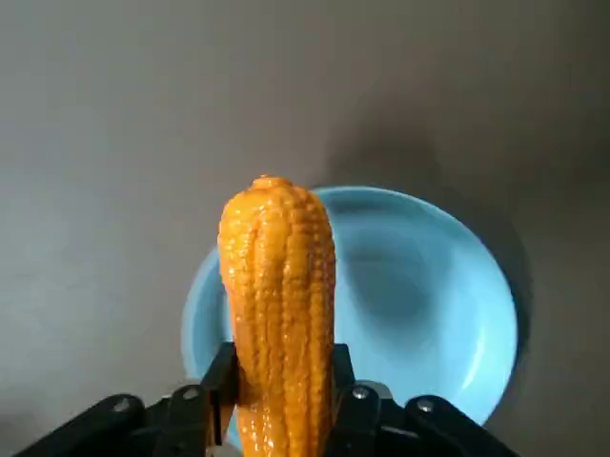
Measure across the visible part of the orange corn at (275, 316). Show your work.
Real size ≈ 3.6 cm
Endpoints: (232, 318), (332, 314)
Size in the image = √((332 − 232)² + (318 − 314)²) = 100 px
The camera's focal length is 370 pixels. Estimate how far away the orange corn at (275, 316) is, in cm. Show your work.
Depth = focal length × real size ÷ size in the image = 370 × 3.6 ÷ 100 = 13.3 cm
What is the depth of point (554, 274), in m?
0.21
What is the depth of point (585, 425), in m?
0.23
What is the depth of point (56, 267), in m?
0.21
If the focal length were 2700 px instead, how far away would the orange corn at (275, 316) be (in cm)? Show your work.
Depth = focal length × real size ÷ size in the image = 2700 × 3.6 ÷ 100 = 97.2 cm
